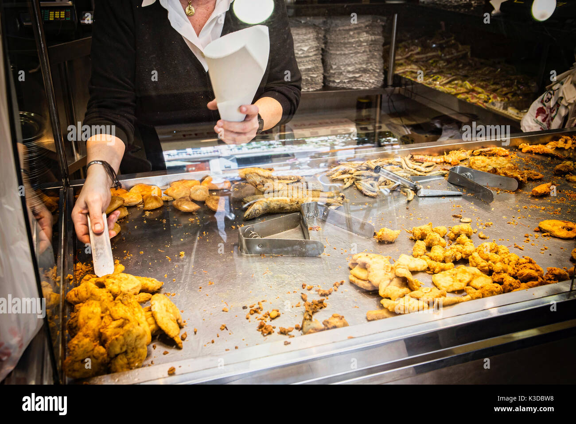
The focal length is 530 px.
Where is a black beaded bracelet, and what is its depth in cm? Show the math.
Pixel: (107, 171)
Edge pixels: (92, 160), (121, 184)
Span in pixels = √((121 - 92)² + (184 - 160)²) = 38 px
True span ≈ 7.0 cm
Depth = focal length × true span / span in pixels = 530 × 7.0 / 38 = 97.6 cm
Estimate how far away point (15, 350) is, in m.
0.616
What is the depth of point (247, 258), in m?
0.887
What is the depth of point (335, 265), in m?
0.866
